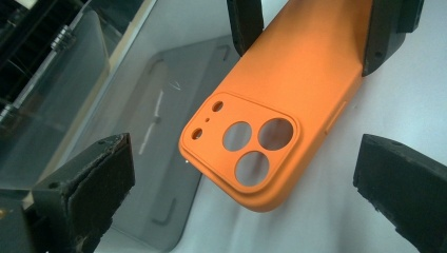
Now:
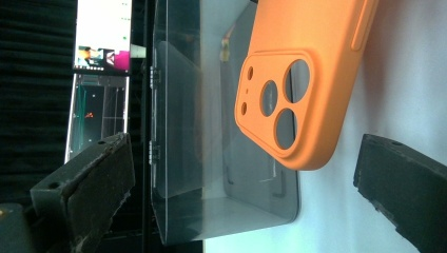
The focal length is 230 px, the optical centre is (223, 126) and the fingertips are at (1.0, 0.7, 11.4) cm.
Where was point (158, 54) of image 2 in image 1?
[83, 20]
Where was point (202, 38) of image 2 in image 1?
[132, 32]
